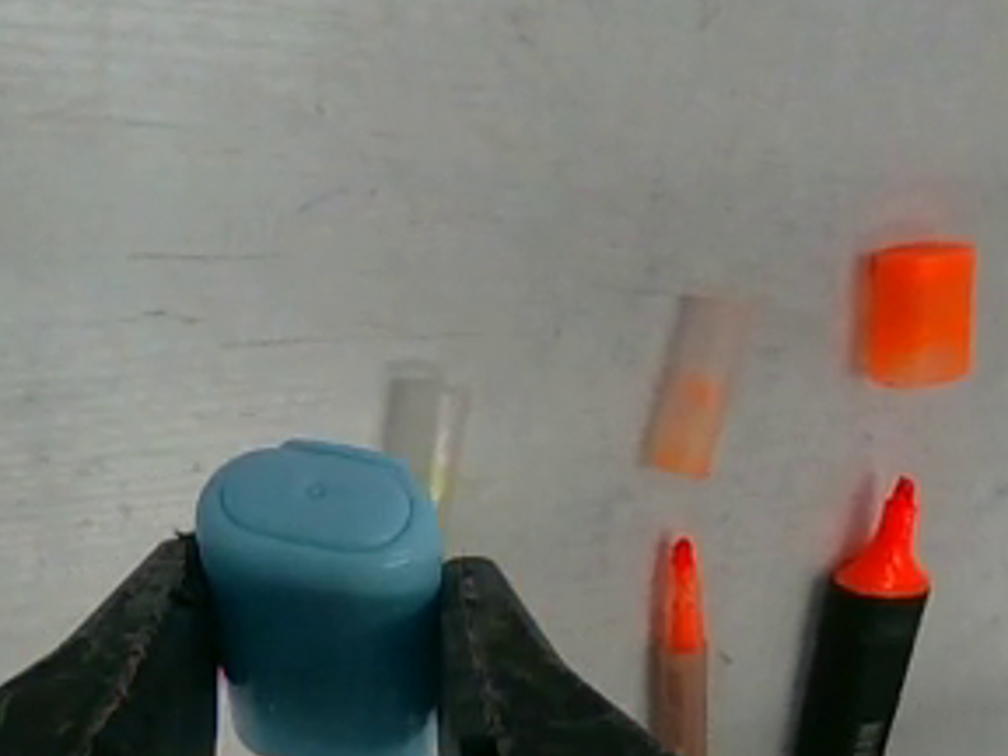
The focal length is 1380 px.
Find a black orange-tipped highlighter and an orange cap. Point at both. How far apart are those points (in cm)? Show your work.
Black orange-tipped highlighter: pixel (873, 607), depth ≈ 32.9 cm
Orange cap: pixel (918, 309), depth ≈ 31.4 cm
Gap in the image plane ≈ 7.0 cm
Depth gap = 32.9 − 31.4 = 1.5 cm
Distance = √(gap in the image plane² + depth gap²) = √(7.0² + 1.5²) = 7.2 cm
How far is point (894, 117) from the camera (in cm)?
31.0
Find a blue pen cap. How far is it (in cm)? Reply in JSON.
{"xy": [320, 537], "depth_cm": 13.3}
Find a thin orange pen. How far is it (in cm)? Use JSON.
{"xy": [677, 698], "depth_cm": 31.5}
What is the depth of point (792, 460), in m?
0.32
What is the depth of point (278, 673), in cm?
14.1
